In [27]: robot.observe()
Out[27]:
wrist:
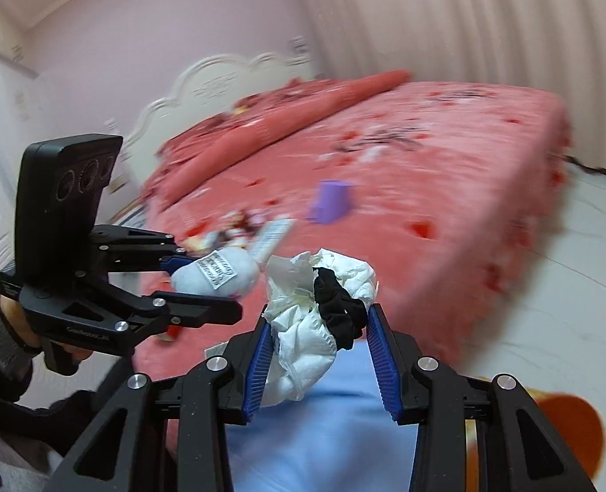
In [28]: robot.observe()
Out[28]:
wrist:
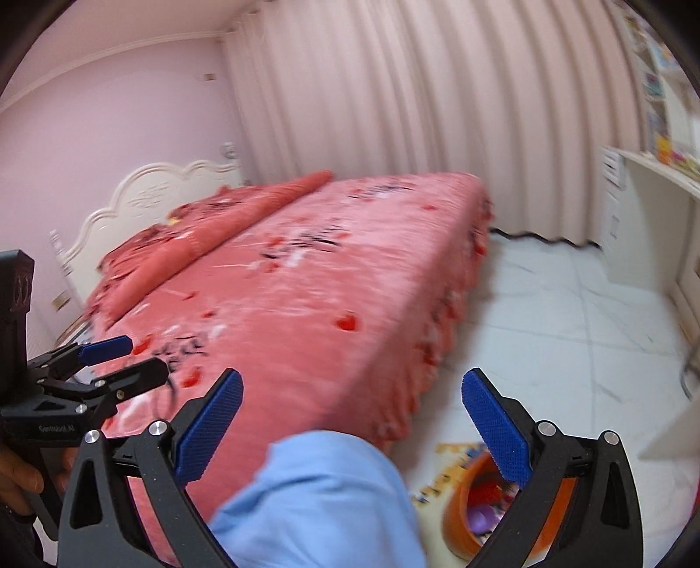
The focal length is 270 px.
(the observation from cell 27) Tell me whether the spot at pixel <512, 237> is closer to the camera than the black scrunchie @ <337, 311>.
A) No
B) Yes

A)

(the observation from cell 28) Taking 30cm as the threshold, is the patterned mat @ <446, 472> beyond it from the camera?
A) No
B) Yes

B)

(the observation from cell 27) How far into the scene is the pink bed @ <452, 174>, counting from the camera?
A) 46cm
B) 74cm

A)

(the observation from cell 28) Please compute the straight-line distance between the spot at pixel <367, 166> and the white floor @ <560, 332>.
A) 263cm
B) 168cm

B)

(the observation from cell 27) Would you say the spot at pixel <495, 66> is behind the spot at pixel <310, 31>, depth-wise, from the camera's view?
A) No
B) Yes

A)

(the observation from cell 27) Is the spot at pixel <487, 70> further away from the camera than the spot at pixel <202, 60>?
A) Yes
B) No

B)

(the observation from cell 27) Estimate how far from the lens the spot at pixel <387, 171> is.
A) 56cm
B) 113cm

A)

